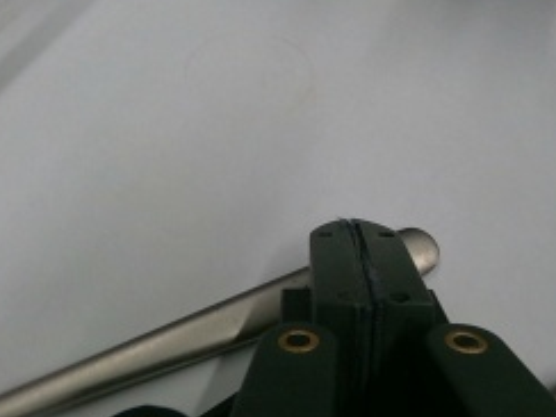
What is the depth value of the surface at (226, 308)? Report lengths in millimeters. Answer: The surface at (226, 308) sits about 112 millimeters away.
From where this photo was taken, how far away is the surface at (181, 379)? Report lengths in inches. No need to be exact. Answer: Approximately 4 inches.
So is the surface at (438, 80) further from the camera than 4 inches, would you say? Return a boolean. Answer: true
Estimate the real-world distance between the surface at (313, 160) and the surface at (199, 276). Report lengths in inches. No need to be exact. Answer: They're about 2 inches apart.
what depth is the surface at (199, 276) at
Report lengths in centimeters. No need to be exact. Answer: I'd estimate 12 centimeters.
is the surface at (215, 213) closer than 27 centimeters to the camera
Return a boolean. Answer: true
